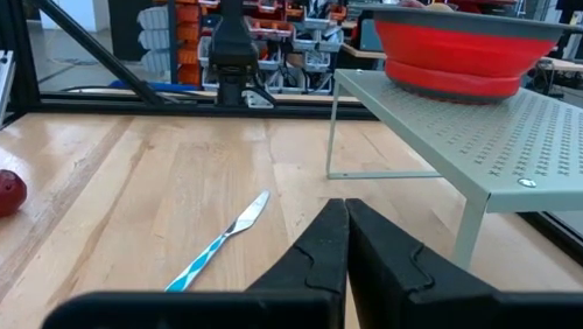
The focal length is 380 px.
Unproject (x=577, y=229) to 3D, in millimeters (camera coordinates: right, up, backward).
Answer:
(332, -75, -421)

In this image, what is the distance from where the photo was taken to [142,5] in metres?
3.845

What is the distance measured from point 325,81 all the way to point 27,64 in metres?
2.002

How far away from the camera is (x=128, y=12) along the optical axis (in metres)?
3.922

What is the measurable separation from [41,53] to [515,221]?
5.083 m

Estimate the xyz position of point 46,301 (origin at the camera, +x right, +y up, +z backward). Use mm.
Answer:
(-193, -108, -306)

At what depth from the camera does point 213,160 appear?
563mm

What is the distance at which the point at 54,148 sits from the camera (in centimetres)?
55.9

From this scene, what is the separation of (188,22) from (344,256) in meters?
2.919

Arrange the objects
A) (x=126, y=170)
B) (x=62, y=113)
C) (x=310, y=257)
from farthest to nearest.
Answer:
(x=62, y=113) → (x=126, y=170) → (x=310, y=257)

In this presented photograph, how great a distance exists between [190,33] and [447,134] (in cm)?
275.8

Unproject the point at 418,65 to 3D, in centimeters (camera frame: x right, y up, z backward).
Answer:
(12.2, 9.5, -35.3)

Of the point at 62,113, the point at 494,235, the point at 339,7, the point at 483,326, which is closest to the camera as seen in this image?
the point at 483,326

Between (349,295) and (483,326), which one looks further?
(349,295)

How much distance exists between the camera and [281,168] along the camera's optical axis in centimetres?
55.4

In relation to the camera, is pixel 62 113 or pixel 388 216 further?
pixel 62 113

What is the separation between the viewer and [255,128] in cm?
69.7

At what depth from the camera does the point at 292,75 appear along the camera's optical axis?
2514mm

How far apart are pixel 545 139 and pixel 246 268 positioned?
0.273 meters

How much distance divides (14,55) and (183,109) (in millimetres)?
287

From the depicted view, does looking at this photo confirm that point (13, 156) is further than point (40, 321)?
Yes

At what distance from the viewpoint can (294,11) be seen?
2.325m

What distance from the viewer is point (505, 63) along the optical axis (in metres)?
0.324
